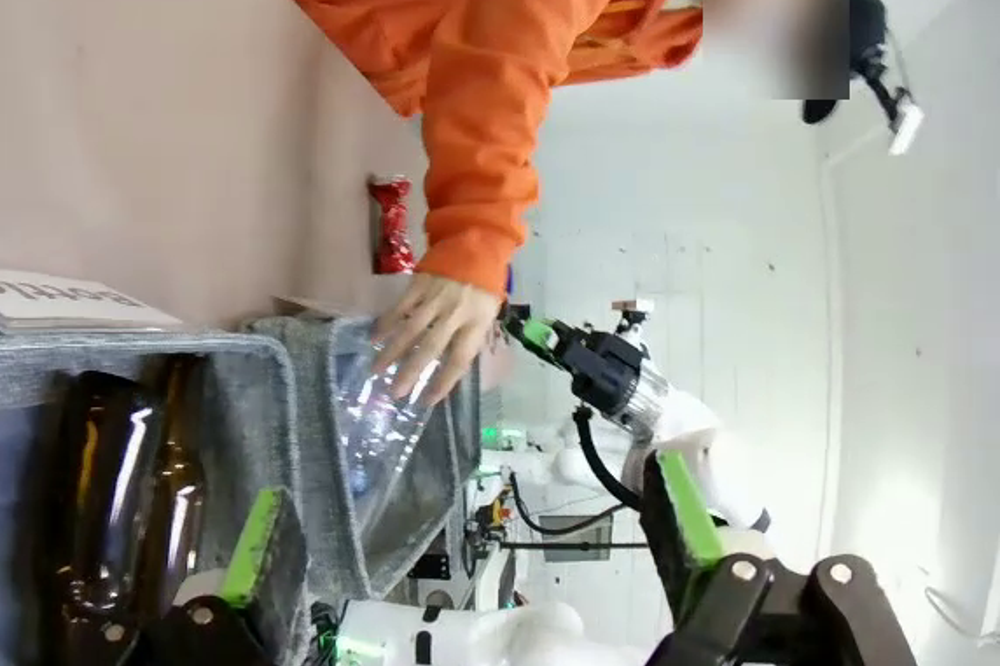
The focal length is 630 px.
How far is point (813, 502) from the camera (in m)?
3.069
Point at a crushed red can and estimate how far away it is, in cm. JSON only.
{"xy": [388, 191], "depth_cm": 76.9}
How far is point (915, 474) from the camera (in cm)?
215.2
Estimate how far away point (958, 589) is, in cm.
166.2
